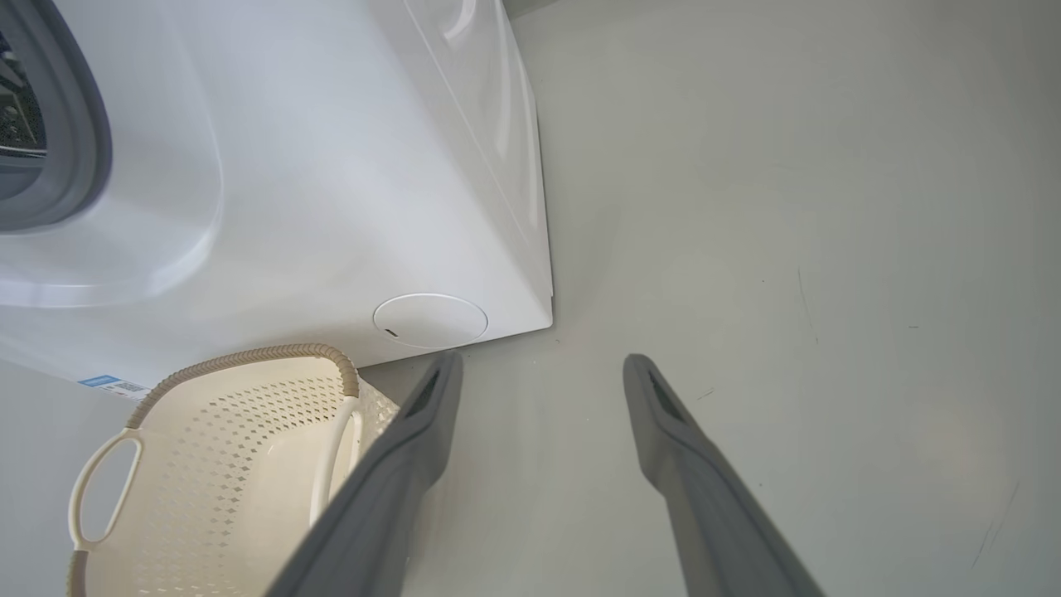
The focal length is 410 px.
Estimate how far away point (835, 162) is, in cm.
40.9
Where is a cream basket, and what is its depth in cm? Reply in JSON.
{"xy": [215, 473], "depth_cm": 44.3}
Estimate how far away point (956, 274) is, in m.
0.324
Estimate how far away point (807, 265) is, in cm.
37.0
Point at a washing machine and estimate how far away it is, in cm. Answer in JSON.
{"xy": [315, 166], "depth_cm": 23.0}
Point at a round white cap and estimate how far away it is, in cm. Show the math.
Location: (428, 318)
Opposite edges: (374, 321), (487, 321)
Span in pixels = 487 − 374 = 113 px
Physical span ≈ 10.8 cm
Depth = focal length × physical span ÷ span in pixels = 410 × 10.8 ÷ 113 = 39.2 cm
